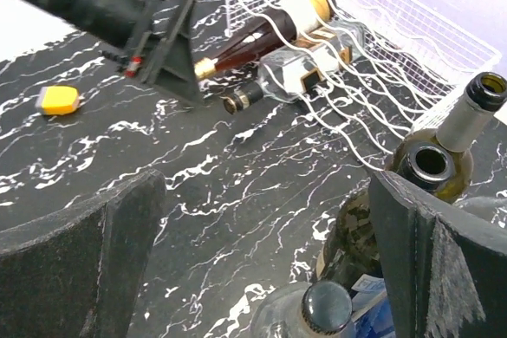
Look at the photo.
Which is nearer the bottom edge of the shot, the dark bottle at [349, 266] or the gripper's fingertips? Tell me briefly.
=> The dark bottle at [349, 266] is closer to the bottom edge than the gripper's fingertips.
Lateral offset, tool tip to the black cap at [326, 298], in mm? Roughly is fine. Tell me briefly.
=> Close to 29 millimetres to the right.
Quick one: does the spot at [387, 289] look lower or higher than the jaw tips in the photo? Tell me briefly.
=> In the photo, the spot at [387, 289] appears lower than the jaw tips.
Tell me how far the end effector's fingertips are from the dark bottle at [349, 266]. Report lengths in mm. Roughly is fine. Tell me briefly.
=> Estimated at 198 millimetres.
